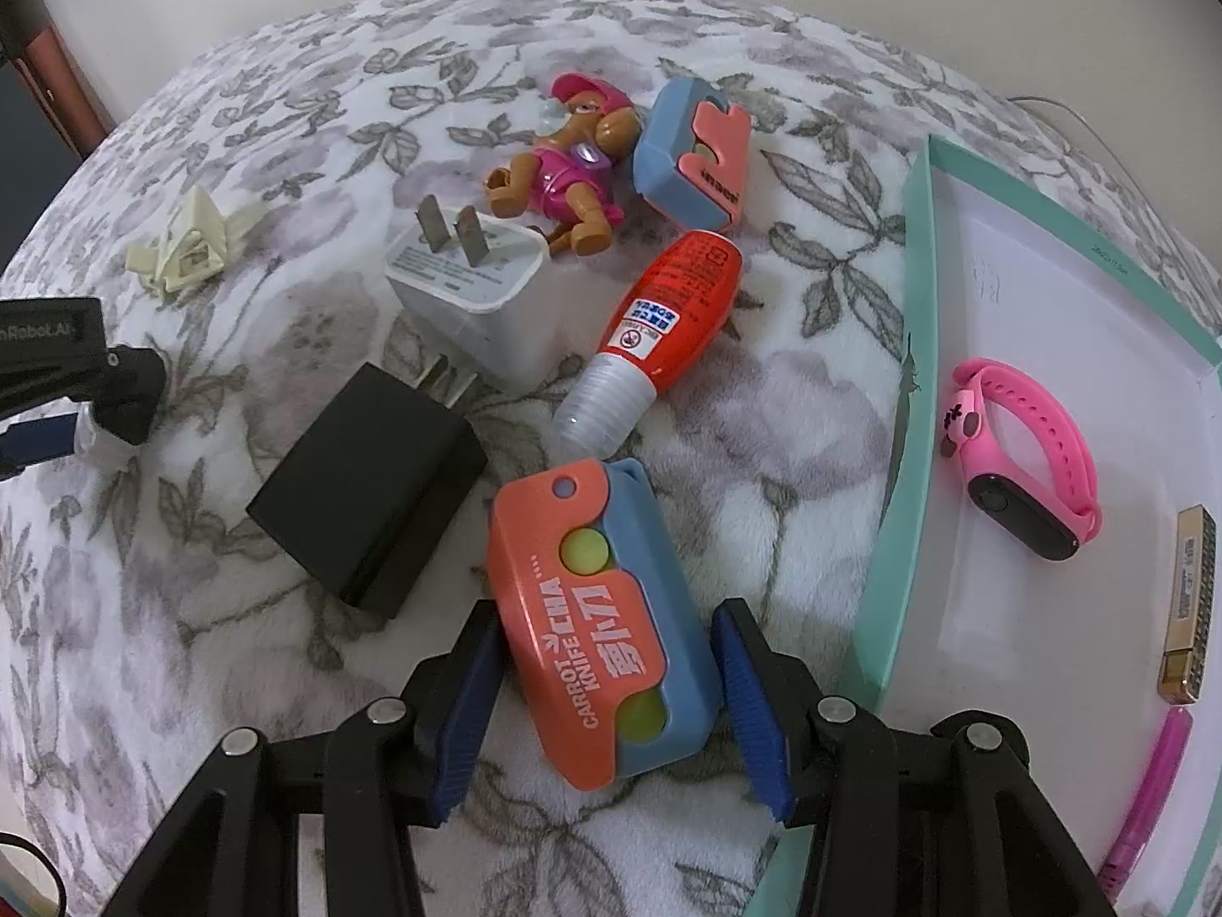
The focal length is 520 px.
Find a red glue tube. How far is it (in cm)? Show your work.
Location: (681, 299)
Edge pixels: (608, 326), (678, 378)
Size in the image = sqrt((678 - 608)^2 + (378 - 326)^2) = 87 px
True size ≈ 2.3 cm
Depth = focal length * true size / size in the image = 520 * 2.3 / 87 = 13.7 cm
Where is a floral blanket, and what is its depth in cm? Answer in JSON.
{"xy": [167, 557], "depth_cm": 13.2}
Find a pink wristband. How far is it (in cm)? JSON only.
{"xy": [999, 485], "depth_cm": 10.9}
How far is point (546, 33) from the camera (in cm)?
23.2
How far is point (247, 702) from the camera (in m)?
0.12
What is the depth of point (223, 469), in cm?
14.2
